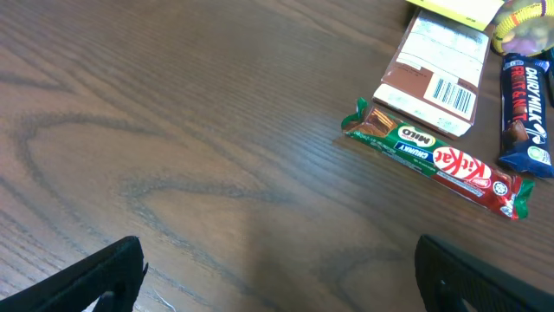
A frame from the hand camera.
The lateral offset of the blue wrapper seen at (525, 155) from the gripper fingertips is 187 millimeters to the right.
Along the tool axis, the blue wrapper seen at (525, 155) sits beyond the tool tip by 119 millimeters.
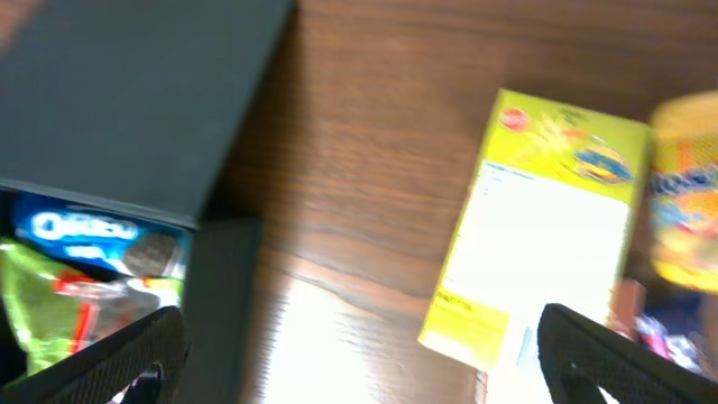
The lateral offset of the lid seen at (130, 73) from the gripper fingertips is 144 millimeters to the left.
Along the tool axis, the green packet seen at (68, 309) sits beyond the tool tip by 128 millimeters.
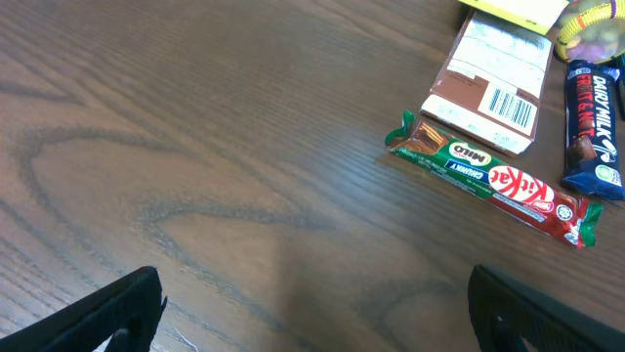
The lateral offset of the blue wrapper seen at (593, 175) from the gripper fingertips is 187 millimeters to the right.
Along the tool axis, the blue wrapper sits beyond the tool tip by 119 millimeters.
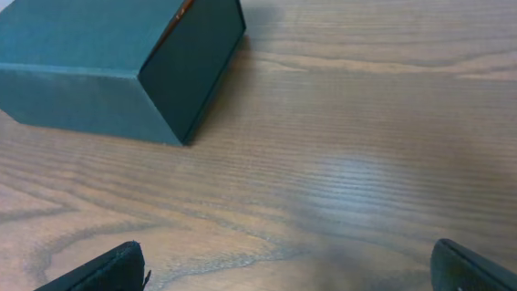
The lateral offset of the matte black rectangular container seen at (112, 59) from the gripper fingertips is 120 millimeters to the left.
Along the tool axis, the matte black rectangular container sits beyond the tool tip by 143 millimeters.
